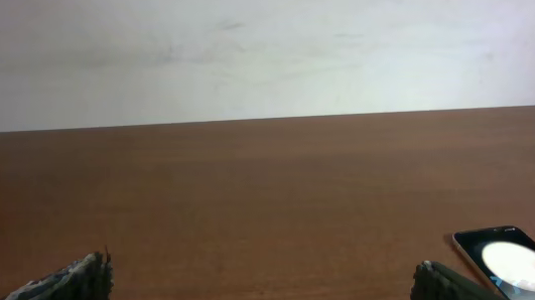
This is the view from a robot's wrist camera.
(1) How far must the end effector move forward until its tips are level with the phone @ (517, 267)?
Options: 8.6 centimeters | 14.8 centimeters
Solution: 14.8 centimeters
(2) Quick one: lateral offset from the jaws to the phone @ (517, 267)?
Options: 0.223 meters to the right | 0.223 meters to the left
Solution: 0.223 meters to the right
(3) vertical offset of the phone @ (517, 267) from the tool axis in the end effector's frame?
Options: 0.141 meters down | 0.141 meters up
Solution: 0.141 meters down
